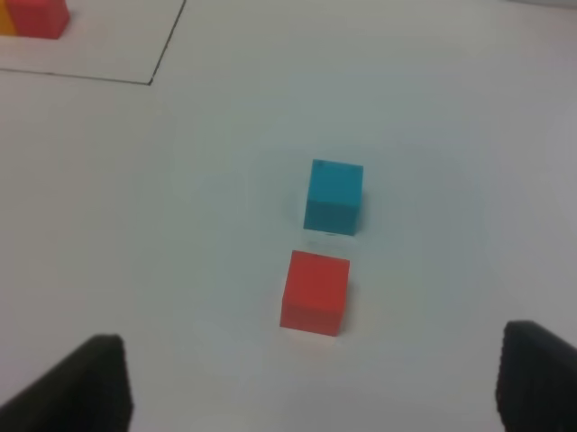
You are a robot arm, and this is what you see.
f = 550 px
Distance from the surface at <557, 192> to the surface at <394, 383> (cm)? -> Close to 23.7 cm.
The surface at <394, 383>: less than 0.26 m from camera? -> no
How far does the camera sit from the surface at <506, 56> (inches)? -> Around 23.4 in.
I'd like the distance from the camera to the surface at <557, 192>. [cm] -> It's roughly 47.9 cm from the lens.
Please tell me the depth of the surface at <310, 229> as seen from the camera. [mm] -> It's 439 mm away.
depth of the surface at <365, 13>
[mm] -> It's about 629 mm away.
